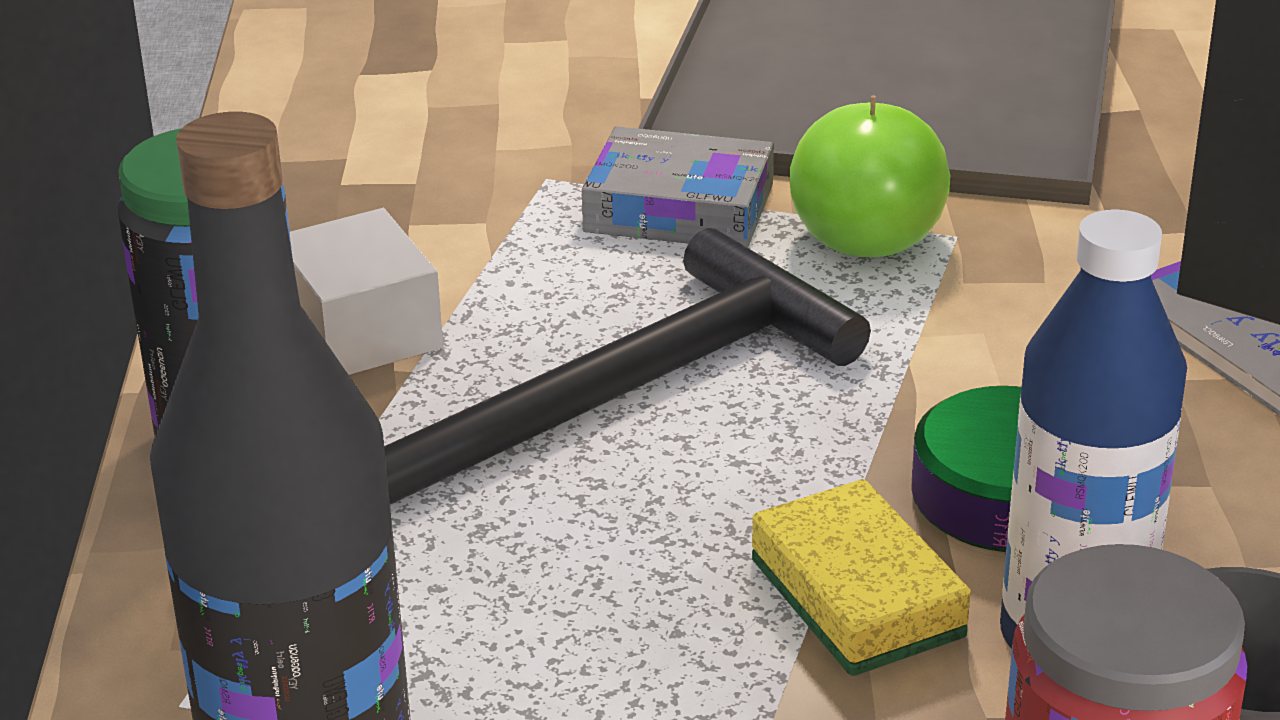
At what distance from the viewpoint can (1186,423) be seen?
3.541ft

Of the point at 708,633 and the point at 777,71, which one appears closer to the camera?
the point at 708,633

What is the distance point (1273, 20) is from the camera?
36.05 inches

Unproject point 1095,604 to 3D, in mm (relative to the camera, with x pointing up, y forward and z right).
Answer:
(-79, 750, 148)

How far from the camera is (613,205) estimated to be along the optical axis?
121.8 cm

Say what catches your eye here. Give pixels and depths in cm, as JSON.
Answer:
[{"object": "hammer", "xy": [635, 361], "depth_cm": 109.2}, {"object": "box", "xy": [677, 185], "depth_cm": 121.8}]

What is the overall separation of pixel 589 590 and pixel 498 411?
110mm

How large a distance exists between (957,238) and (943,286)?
0.049 meters

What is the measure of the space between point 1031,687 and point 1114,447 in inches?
6.01

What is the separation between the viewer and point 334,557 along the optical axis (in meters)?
0.746

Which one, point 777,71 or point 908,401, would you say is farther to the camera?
point 777,71

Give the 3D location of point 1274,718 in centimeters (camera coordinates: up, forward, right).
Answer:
(-12.4, 80.1, 22.0)

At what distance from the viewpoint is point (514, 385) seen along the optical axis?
1114 mm

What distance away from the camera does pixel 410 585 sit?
98.9 centimetres

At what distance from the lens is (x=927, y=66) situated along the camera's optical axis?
1.383m

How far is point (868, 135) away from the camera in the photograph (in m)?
1.164

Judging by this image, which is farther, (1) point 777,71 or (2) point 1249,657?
(1) point 777,71

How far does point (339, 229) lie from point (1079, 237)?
0.430 meters
